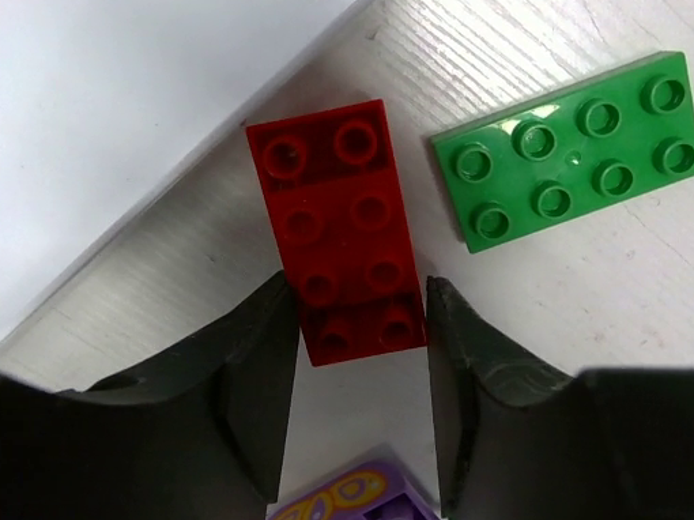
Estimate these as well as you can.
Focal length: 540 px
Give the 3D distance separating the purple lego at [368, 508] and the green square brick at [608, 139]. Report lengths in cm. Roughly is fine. 12 cm or so.
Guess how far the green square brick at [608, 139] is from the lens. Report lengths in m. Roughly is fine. I'd estimate 0.13 m.
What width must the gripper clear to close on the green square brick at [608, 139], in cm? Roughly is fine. Looks like 3 cm.
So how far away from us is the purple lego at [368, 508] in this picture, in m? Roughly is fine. Roughly 0.15 m.
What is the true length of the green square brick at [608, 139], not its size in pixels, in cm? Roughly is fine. Maybe 6 cm.
